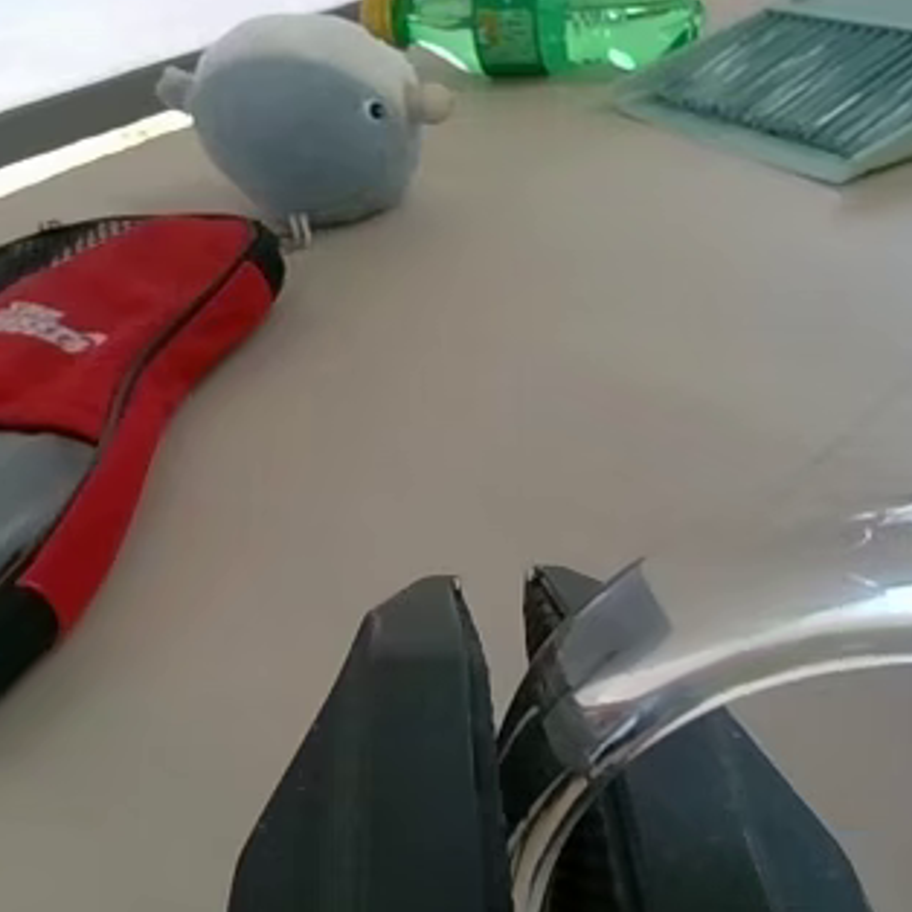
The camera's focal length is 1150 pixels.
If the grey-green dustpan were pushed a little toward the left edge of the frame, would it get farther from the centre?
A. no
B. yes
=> A. no
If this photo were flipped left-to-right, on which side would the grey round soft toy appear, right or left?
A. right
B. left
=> A. right
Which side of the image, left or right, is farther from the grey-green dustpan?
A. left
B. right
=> A. left
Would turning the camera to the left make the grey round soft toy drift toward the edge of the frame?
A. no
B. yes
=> A. no
